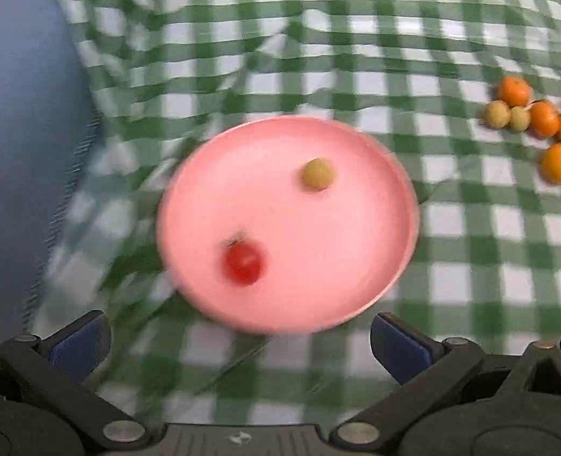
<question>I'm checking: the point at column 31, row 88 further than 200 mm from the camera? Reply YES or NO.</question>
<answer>YES</answer>
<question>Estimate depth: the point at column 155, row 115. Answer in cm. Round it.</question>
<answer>39 cm</answer>
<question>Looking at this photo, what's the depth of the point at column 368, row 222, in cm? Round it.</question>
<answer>32 cm</answer>
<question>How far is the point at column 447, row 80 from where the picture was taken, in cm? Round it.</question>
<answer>41 cm</answer>
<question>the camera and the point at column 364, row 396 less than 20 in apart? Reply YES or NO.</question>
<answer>YES</answer>
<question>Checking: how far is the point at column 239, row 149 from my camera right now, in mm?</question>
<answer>354 mm</answer>
